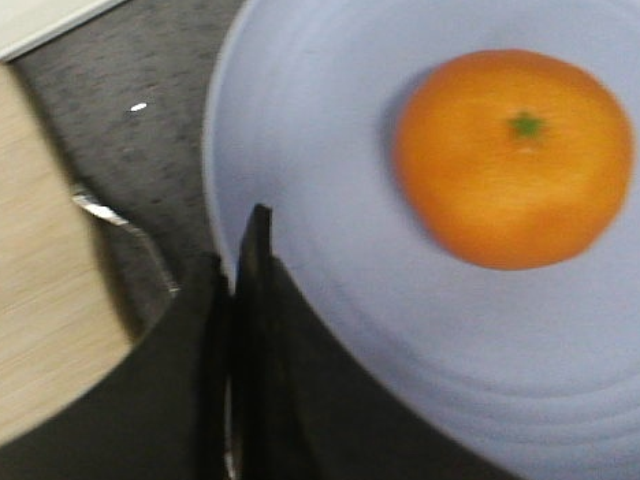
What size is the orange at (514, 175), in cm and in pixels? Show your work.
True size ≈ 6.9 cm
Edges: (514, 51), (514, 270)
Apparent size = 270 - 51 = 219 px
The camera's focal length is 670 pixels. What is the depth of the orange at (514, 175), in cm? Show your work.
Distance from the camera = focal length · true size / apparent size = 670 · 6.9 / 219 = 21.1 cm
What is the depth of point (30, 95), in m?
0.275
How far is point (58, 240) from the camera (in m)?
0.252
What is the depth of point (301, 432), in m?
0.068
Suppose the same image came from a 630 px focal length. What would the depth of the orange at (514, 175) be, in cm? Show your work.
Distance from the camera = focal length · true size / apparent size = 630 · 6.9 / 219 = 19.8 cm
